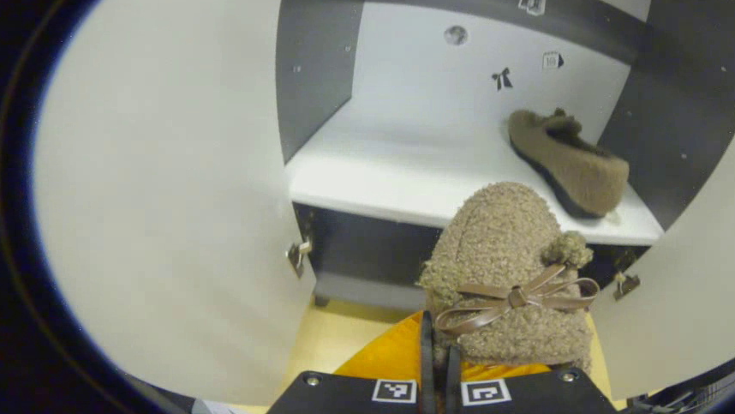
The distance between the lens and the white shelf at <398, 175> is 32.7cm.
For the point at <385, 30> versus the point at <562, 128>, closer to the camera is the point at <562, 128>.
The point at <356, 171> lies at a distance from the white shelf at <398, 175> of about 5.2cm.
